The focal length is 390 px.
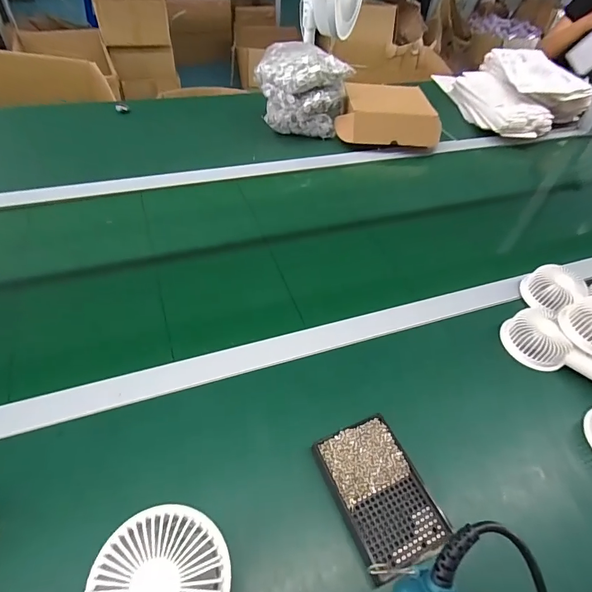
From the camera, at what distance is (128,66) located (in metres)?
2.140

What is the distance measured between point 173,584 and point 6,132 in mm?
1016

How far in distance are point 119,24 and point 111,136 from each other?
5.034 ft

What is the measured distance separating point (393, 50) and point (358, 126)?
1.486m

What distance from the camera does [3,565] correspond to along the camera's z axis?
34.4 centimetres

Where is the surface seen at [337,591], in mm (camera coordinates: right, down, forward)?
(38, 270, 354)

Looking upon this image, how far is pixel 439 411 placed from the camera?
1.572ft

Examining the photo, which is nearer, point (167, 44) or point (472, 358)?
point (472, 358)

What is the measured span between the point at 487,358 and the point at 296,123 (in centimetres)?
65.7

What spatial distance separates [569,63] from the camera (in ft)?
4.371

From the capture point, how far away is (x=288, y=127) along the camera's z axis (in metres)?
0.908

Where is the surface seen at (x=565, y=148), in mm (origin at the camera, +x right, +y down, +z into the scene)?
(772, -422, 1109)

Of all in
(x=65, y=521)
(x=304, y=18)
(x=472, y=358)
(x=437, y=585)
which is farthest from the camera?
(x=304, y=18)

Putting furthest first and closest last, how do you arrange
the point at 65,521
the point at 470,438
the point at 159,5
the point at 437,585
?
1. the point at 159,5
2. the point at 470,438
3. the point at 65,521
4. the point at 437,585

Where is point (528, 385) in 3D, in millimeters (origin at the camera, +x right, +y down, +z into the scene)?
(309, 120, 516)

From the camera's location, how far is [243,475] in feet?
1.312

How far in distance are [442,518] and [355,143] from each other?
2.483 ft

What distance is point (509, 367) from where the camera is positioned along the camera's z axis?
53.3 centimetres

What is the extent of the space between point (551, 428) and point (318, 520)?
0.314 m

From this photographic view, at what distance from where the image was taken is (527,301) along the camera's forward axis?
61.1cm

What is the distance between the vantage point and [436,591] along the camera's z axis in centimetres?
20.8

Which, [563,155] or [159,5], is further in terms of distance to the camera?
[159,5]
